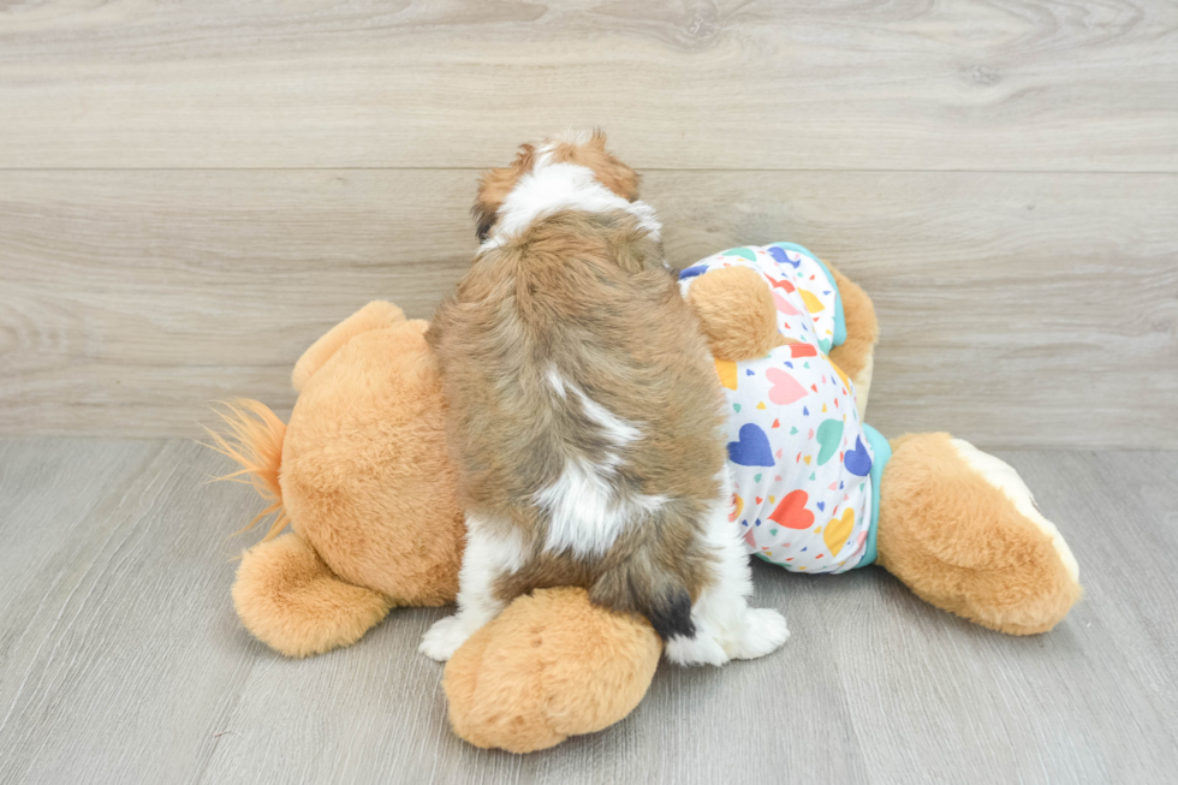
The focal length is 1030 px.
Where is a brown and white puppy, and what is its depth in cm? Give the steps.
Position in the image: (587, 414)
Opposite edges: (525, 147), (673, 659)
Apparent size = sqrt((673 - 525)^2 + (659 - 147)^2) = 533 px
Physical size: about 24.5 cm
Depth = focal length * physical size / apparent size = 1030 * 24.5 / 533 = 47.3 cm
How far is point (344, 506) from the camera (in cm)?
53.3
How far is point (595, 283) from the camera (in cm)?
47.4
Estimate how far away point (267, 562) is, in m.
0.542
